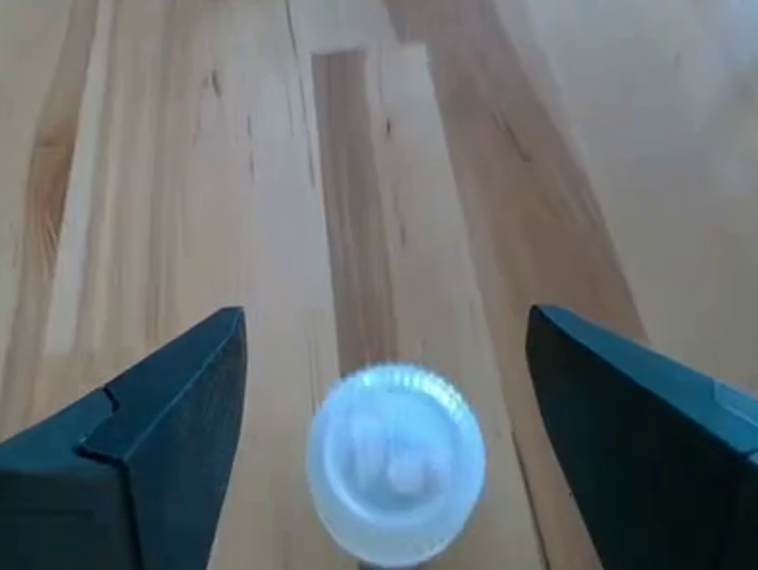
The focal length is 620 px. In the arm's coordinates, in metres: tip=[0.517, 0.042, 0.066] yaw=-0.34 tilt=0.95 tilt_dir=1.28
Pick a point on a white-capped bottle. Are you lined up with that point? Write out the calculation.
White-capped bottle: pixel (397, 463)
Where the gripper would land if lowered vertically: (393, 438)
Offset right in the picture ≈ 0.000 m
Offset up in the picture ≈ -0.020 m
Picture right, in the arm's axes = (cos(yaw), sin(yaw)) = (cos(-0.34), sin(-0.34)) = (0.943, -0.333)
Picture up, in the arm's axes = (-sin(yaw), cos(yaw)) = (0.333, 0.943)
Move = offset right · picture right + offset up · picture up = 0.000 · (0.943, -0.333) + (-0.020) · (0.333, 0.943) = (-0.007, -0.019) m
New position = tip + move = (0.517, 0.042) + (-0.007, -0.019) = (0.510, 0.023) m
Distance to move = √((-0.007)² + (-0.019)²) = 0.02025 m
Lined up (within 0.02 m)? 0.02025 ≥ 0.02, so no
